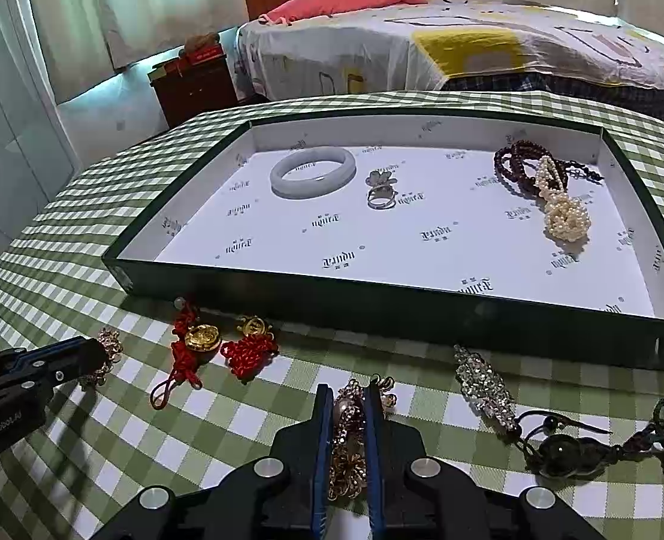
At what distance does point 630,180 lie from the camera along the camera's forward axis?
0.181 metres

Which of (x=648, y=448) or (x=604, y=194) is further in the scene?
(x=604, y=194)

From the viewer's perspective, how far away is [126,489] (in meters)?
0.129

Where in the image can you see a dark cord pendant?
[616,452]

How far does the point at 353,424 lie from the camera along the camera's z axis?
0.387 feet

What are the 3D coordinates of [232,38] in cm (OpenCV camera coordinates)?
(-65.2, -152.2, 200.5)

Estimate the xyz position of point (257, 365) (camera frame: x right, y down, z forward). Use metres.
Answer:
(-0.035, 0.044, 0.165)

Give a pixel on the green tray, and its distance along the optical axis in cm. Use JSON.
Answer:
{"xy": [409, 308], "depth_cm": 14.6}

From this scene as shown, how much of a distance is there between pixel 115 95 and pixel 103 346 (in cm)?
253.5

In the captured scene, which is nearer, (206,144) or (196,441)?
(196,441)

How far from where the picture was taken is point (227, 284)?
176 millimetres

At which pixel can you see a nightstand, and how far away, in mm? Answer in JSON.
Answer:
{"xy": [193, 81], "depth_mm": 1853}

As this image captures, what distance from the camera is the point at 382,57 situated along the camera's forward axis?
0.583 metres

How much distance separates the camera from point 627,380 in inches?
4.75

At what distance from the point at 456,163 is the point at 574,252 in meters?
0.123

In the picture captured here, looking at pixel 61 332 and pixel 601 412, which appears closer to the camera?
pixel 601 412

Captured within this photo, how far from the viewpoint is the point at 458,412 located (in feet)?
0.437

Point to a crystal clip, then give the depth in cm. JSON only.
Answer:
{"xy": [486, 386], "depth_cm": 12.9}

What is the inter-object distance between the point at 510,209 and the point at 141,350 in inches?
9.65

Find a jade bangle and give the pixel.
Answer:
(314, 172)

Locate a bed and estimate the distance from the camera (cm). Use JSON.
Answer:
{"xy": [468, 51], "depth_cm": 51.0}

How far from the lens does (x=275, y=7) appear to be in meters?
1.976

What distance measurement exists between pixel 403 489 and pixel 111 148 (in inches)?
110.13
